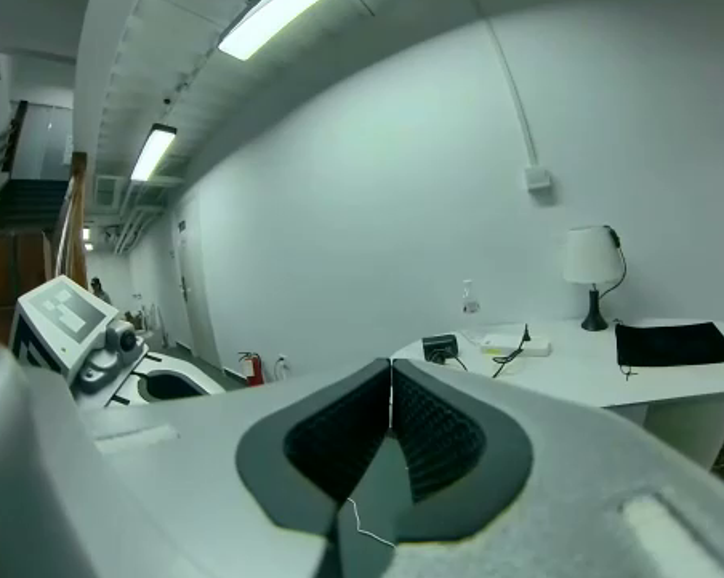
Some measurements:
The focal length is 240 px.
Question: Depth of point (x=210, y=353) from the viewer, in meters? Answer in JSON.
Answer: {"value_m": 2.787}

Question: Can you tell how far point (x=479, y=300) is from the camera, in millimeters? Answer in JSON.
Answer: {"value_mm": 967}

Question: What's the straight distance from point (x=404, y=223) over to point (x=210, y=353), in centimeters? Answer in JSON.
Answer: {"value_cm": 287.4}

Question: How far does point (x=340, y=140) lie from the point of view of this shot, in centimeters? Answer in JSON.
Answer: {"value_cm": 117.4}

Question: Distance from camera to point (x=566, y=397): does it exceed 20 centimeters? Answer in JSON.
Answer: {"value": true}

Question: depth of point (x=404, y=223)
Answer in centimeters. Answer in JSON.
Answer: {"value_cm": 108.0}

